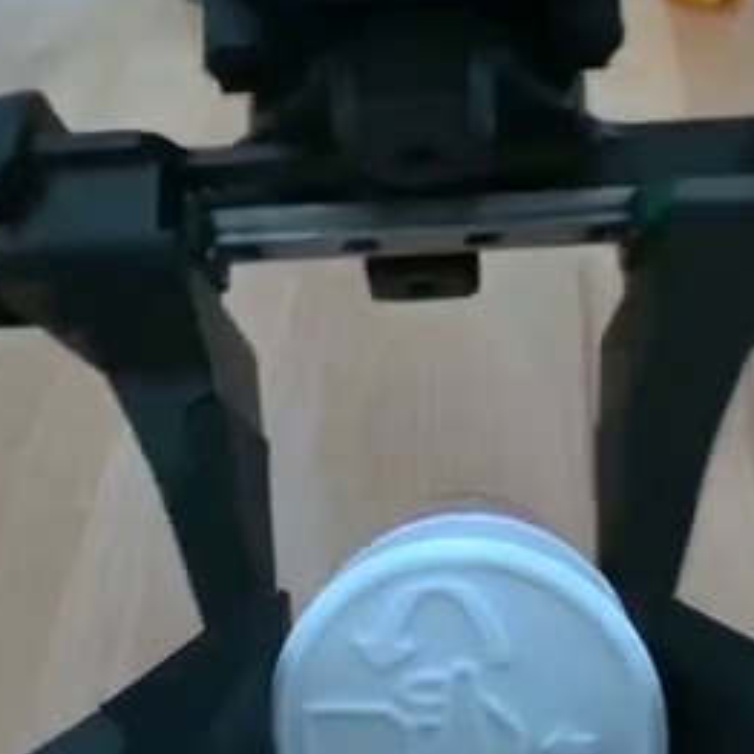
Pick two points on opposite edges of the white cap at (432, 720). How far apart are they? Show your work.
Actual size ≈ 3.6 cm
Edges: (274, 720), (663, 720)
Apparent size = 663 - 274 = 389 px
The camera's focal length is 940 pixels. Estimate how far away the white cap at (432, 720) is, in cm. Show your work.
Distance from the camera = focal length · actual size / apparent size = 940 · 3.6 / 389 = 8.7 cm
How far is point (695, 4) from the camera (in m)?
0.416
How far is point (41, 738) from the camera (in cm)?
22.3
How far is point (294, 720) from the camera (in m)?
0.088
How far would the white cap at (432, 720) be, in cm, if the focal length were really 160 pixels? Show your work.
Distance from the camera = focal length · actual size / apparent size = 160 · 3.6 / 389 = 1.5 cm
